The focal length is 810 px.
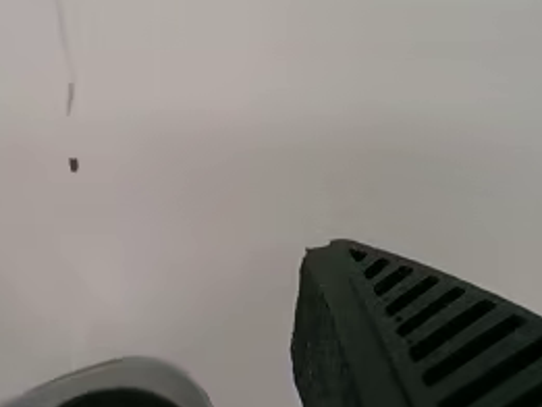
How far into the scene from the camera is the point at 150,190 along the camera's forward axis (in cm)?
34.9

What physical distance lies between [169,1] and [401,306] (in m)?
0.31

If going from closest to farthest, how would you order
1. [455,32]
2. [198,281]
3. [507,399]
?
[507,399] < [198,281] < [455,32]

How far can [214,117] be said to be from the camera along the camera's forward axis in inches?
14.59

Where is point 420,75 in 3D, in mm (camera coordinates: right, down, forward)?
(69, -61, 403)

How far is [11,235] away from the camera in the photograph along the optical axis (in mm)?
327

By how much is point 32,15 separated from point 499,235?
0.23 metres

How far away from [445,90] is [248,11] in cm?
10.0

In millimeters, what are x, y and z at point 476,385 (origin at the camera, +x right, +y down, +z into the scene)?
(22, 20, 93)

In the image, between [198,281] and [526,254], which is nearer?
[198,281]

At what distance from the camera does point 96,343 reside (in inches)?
12.51

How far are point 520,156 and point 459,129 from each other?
1.15 inches

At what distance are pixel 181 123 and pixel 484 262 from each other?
14.4 centimetres

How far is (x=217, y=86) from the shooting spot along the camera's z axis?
377 millimetres

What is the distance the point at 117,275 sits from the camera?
331 mm

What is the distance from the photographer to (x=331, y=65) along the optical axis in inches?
15.55

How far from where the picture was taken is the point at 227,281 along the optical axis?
34.0 cm

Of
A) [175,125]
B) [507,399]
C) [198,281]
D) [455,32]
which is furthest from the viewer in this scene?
[455,32]

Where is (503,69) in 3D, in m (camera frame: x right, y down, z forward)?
(0.109, -0.065, 0.415)

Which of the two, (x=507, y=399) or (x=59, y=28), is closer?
(x=507, y=399)

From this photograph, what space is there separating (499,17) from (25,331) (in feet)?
0.91

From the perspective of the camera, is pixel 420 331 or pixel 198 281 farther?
pixel 198 281

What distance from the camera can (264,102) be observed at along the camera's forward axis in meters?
0.38
